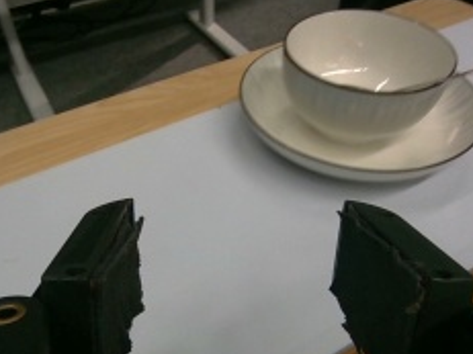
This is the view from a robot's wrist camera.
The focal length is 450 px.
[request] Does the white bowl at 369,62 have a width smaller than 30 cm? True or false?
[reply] True.
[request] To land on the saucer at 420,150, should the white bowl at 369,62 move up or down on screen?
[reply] Down.
